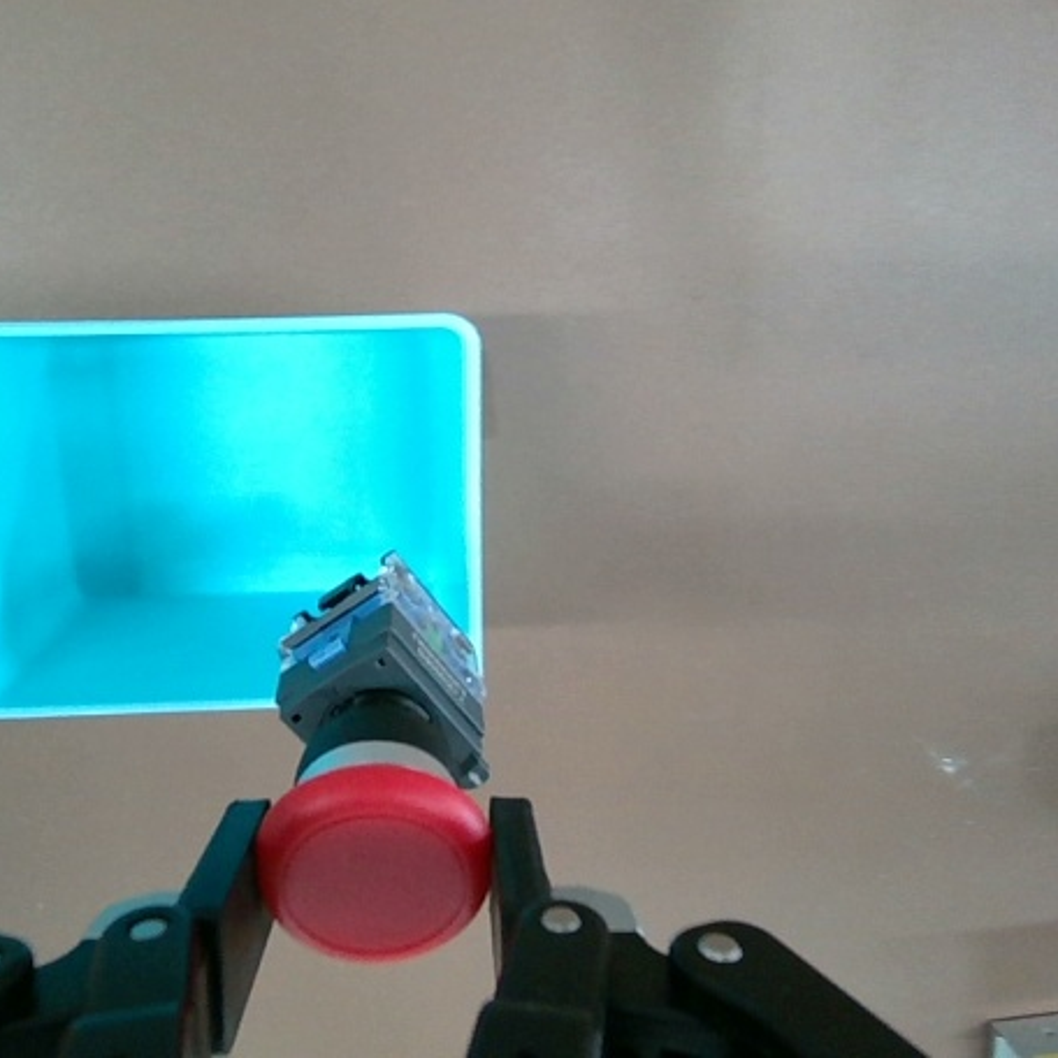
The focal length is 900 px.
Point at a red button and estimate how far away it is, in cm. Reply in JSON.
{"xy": [374, 854], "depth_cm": 13.7}
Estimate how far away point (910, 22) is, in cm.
27.7
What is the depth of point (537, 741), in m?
0.339
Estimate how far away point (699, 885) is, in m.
0.361
